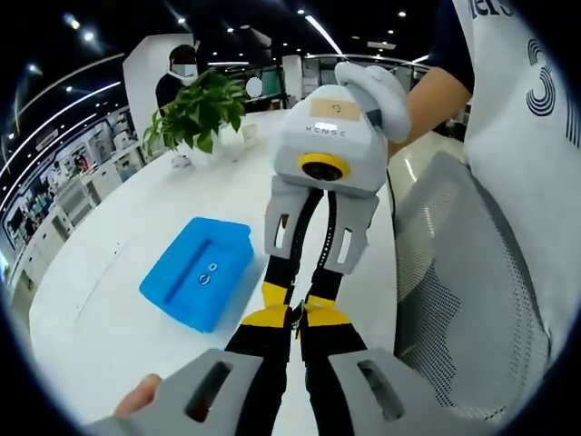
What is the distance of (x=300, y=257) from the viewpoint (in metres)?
0.153

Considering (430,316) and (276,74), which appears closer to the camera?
(430,316)

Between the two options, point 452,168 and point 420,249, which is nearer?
point 452,168

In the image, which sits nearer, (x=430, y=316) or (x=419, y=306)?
(x=430, y=316)

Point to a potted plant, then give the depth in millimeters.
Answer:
(195, 114), 436 millimeters

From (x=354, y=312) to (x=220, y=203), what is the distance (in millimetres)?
374

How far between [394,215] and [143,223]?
620mm

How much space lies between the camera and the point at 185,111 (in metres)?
0.439

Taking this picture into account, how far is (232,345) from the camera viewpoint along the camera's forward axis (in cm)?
6.3

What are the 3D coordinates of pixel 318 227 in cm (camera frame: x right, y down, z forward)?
(4.3, 1.4, 34.6)

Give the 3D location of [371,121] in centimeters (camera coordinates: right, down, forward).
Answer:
(4.5, -5.8, 9.5)

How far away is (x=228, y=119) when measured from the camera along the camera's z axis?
1.793 feet

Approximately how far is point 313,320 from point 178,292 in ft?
0.856

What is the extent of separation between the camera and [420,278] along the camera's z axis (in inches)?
9.46

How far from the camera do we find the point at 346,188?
132 mm

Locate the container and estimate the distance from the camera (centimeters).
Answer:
(199, 271), 28.4 centimeters

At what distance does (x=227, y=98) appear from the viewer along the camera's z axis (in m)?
0.501

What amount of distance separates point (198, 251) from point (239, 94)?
0.545m

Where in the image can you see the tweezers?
(296,317)

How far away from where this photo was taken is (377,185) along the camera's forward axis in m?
0.114
